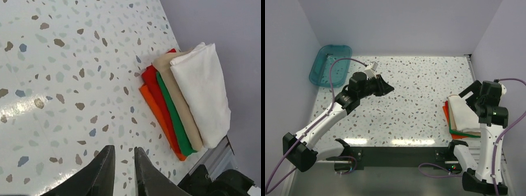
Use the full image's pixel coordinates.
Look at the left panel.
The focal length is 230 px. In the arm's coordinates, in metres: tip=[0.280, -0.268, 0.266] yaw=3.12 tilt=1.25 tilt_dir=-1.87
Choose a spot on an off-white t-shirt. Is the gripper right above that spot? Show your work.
Off-white t-shirt: pixel (203, 90)
Spot straight below the gripper: (14, 168)
Offset right in the picture ≈ 0.351 m
Offset up in the picture ≈ 0.190 m
Picture right, in the arm's axes = (cos(yaw), sin(yaw)) = (cos(3.12), sin(3.12)) = (-1.000, 0.022)
Picture up, in the arm's axes = (-sin(yaw), cos(yaw)) = (-0.022, -1.000)
Move = offset right × picture right + offset up × picture up = 0.351 × (-1.000, 0.022) + 0.190 × (-0.022, -1.000) = (-0.355, -0.182) m
Target = tip + move = (0.280, -0.268) + (-0.355, -0.182) = (-0.075, -0.450) m
Length of the move = √((-0.355)² + (-0.182)²) = 0.399 m
Lined up (within 0.02 m)? 0.399 ≥ 0.02, so no
